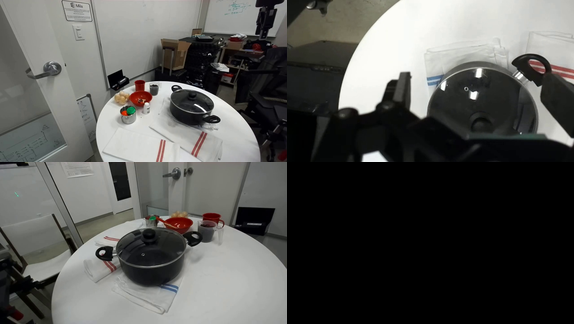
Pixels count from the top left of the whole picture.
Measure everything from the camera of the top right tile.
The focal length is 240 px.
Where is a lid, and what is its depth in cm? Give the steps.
Position in the image: (488, 87)
Endpoints: (430, 98), (532, 98)
Size in the image = 532 - 430 = 102 px
Actual size: about 23.1 cm
Depth = focal length * actual size / size in the image = 240 * 23.1 / 102 = 54.4 cm
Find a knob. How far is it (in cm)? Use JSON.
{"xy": [482, 124], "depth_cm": 50.3}
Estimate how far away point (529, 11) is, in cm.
60.2
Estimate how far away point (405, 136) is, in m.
0.096
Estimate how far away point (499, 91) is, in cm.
53.9
